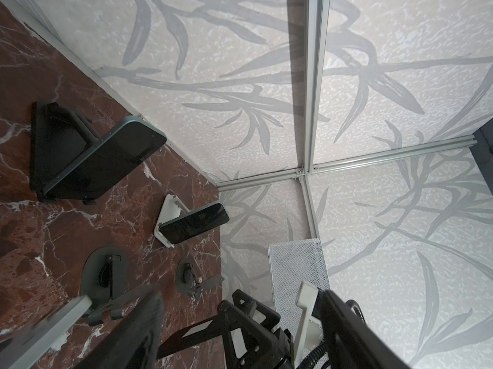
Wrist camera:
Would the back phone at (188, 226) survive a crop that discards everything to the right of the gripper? yes
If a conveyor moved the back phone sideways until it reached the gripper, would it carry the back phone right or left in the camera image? right
